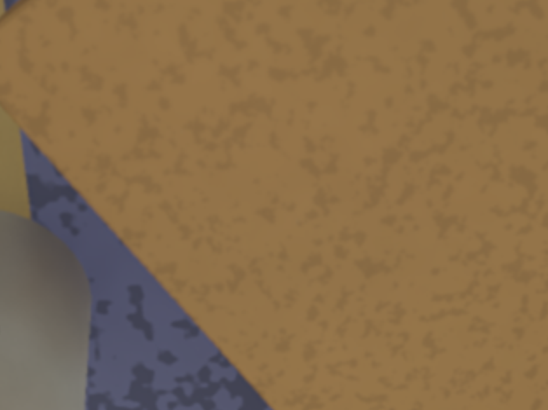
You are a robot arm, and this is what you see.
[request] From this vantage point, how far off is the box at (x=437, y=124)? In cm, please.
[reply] approx. 12.4 centimetres
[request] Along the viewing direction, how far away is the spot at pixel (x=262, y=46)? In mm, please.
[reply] approx. 115 millimetres
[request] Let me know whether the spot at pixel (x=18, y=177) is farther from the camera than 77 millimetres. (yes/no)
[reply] yes
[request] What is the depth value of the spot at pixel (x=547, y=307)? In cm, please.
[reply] approx. 14.5 centimetres
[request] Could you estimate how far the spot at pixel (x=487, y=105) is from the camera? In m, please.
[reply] approx. 0.123 metres
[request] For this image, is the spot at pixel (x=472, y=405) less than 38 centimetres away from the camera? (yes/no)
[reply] yes
